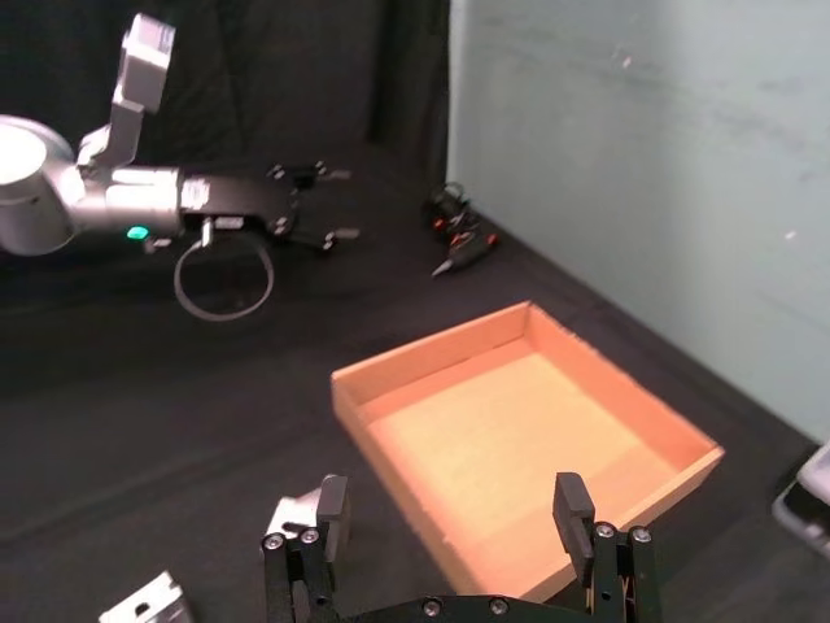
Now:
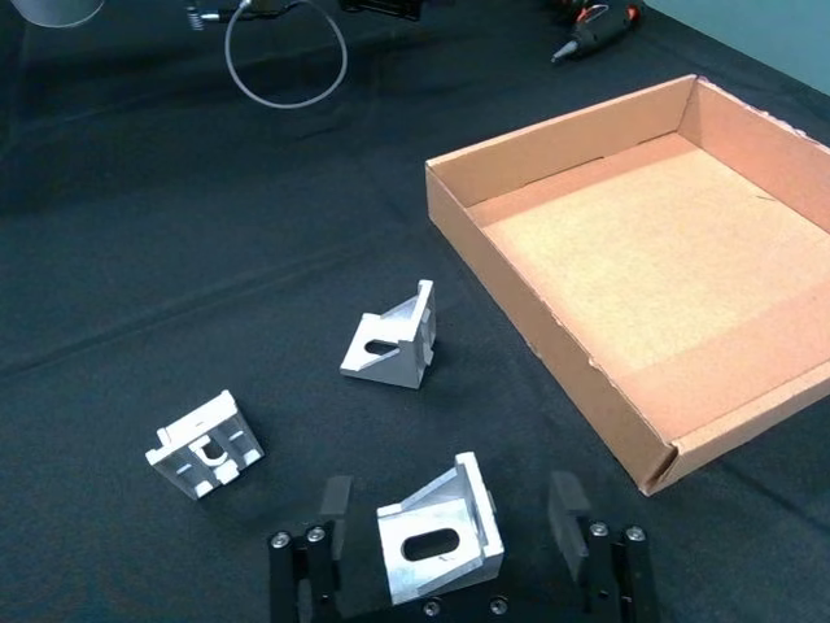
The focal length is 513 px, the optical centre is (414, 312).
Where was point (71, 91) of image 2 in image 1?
[21, 282]
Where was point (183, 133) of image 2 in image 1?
[126, 327]
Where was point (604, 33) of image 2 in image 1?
[472, 254]
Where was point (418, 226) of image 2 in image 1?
[326, 418]
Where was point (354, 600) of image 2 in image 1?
out of view
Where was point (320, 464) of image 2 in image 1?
out of view
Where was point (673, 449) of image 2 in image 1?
hidden
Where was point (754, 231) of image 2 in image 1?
[571, 421]
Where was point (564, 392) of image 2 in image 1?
[433, 560]
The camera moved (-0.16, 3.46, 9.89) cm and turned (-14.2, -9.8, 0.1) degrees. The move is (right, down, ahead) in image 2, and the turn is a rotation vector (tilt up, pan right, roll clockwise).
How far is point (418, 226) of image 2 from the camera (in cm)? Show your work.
Match in image 1: (326, 418)
Lens distortion: small
Without the rotation = (326, 418) rotated by (14.2, 9.8, -0.1) degrees = (416, 289)
Shift in y = 289 - 226 = 63 px
Pixels from centre = 289 - 312 = -23 px
Depth = (focal length * move down - pixels from centre * move ahead) / shift = (513 * 3.46 - (-23) * 9.89) / 63 = (1774.98 - (-227.47)) / 63 = 2002.45 / 63 = 31.8 cm
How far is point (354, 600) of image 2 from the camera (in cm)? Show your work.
Match in image 1: out of view, so can't triangulate
Depth by eye ~ 18.5 cm
